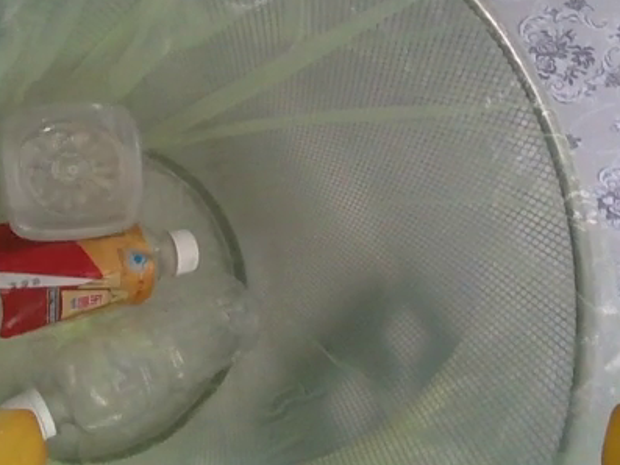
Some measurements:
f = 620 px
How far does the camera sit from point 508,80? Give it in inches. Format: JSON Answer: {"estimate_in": 10.6}
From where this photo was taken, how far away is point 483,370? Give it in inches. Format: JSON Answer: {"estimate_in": 11.6}
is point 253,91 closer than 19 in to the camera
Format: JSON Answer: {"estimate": true}
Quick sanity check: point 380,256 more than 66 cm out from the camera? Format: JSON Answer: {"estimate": false}
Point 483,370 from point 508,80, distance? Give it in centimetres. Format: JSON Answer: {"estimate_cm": 13.6}
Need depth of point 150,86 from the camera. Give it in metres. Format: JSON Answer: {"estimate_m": 0.315}
